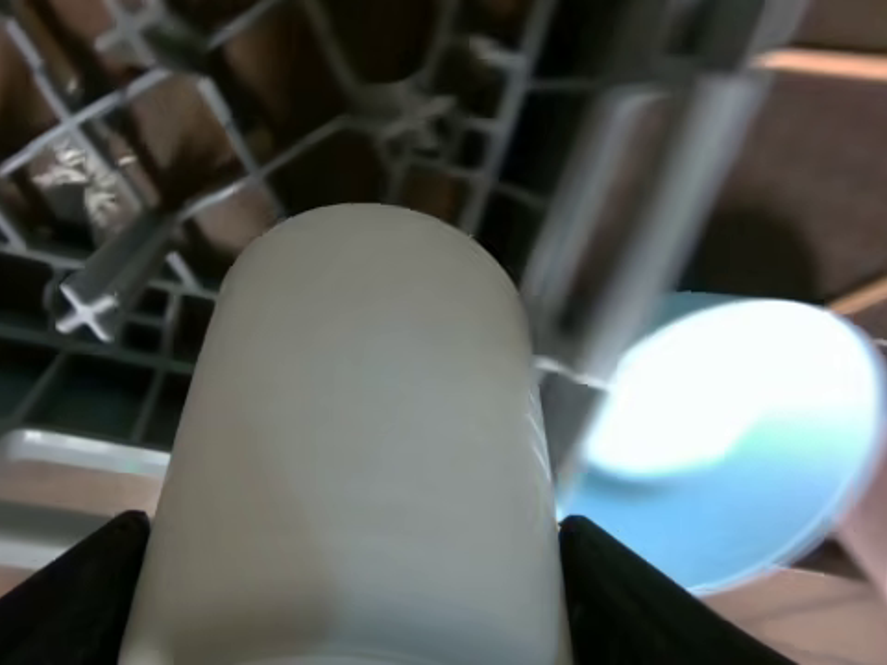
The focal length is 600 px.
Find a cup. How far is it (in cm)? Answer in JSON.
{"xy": [352, 460], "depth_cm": 7.4}
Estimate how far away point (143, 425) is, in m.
0.17
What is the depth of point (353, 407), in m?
0.08
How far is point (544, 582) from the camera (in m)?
0.08
